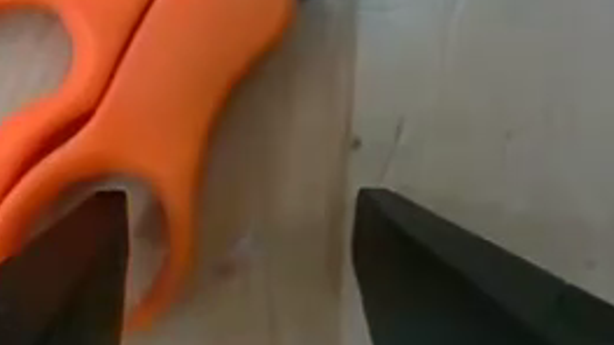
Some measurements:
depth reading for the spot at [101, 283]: 84 mm
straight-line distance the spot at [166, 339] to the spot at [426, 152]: 46 mm
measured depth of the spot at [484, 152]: 112 mm
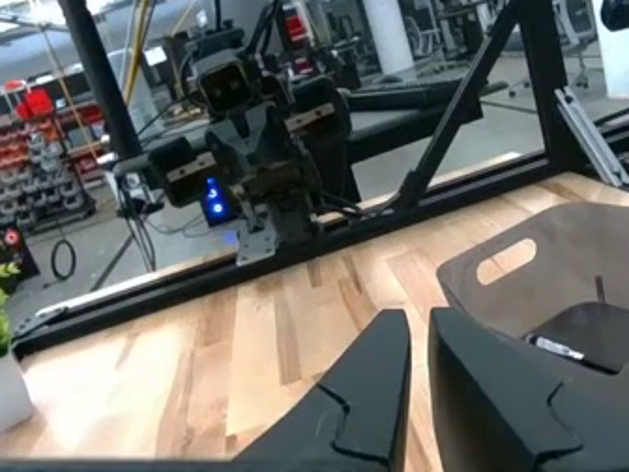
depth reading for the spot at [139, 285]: 854 mm
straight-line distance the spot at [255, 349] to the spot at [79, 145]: 4533 mm
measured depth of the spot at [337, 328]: 575 mm
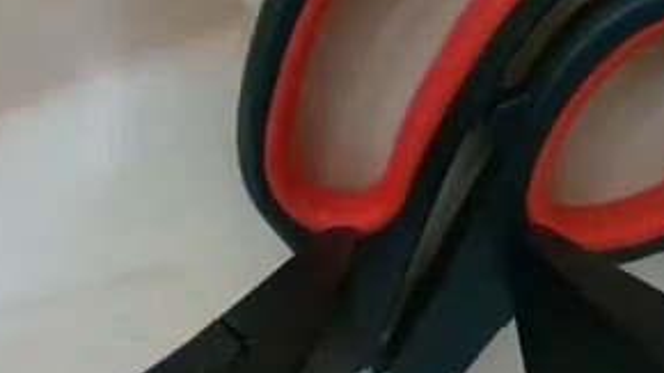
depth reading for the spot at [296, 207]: 107 mm
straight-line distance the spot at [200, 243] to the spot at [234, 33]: 37 mm
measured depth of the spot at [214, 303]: 128 mm
